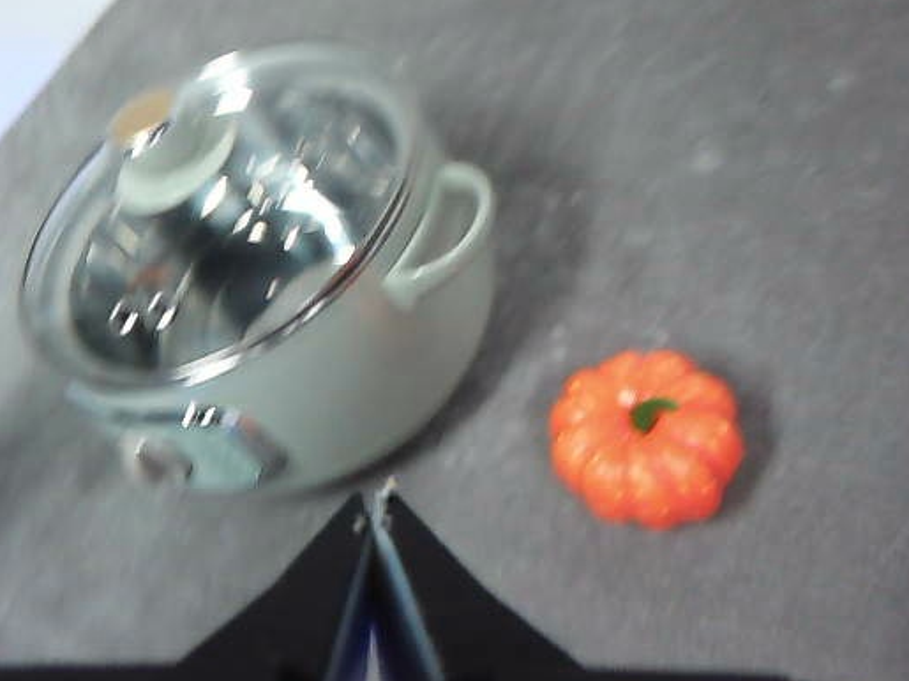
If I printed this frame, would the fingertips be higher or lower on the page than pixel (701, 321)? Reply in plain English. The fingertips are lower in the frame.
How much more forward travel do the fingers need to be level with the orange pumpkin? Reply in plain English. About 7.3 inches.
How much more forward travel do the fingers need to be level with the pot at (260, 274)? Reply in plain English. About 16.6 inches.
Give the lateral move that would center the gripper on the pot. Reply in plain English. About 3.1 inches left, I think.
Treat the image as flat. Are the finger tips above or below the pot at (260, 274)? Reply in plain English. The finger tips appear below the pot at (260, 274) in the image.
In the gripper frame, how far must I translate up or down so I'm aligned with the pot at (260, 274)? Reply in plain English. It's 2.9 inches down in the gripper's frame.
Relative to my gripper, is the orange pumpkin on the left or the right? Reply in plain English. I'm going with right.
